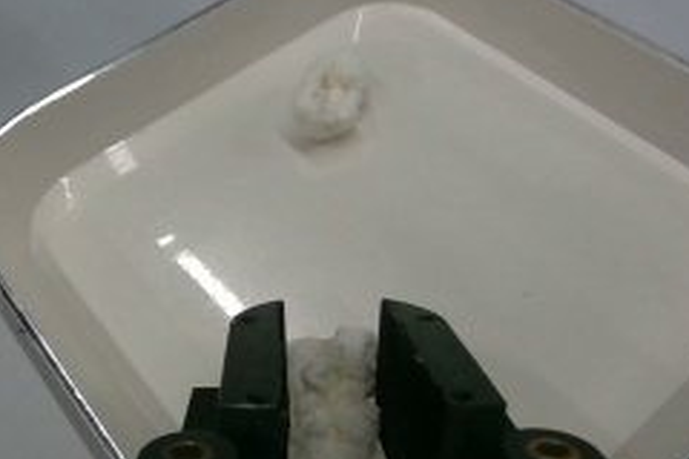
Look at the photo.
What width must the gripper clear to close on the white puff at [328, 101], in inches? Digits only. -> 0.6
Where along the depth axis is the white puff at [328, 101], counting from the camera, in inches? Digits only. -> 6.0
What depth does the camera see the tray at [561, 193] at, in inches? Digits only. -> 5.7
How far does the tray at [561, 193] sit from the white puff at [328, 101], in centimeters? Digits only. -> 5.9
